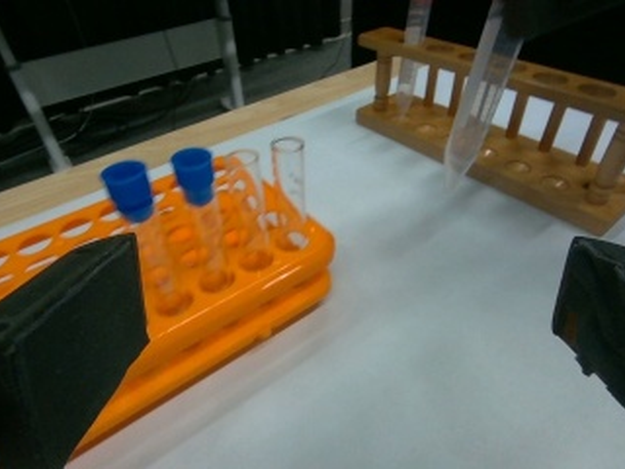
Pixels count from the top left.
What's the camera's distance to the point at (67, 75) in centimeters? Round it. -> 144 centimeters
Quick sanity check: the wooden rack near (528, 133) more than 30 centimeters out from the camera? Return a boolean. -> true
Please determine how far apart the wooden rack near (528, 133) and the point at (409, 241) are. (Unit: centimeters) Round it. -> 19 centimeters
What distance separates the orange rack near (276, 284) from the camera in centimeters? Round it. -> 21 centimeters
How much distance separates the camera from the point at (282, 438) in centimeters? Round it. -> 20 centimeters
In this picture, how far from the camera is the point at (366, 350) in centimeters? Round it. -> 23 centimeters
Quick one: depth of the point at (59, 192) in centimeters? Round it. -> 39 centimeters
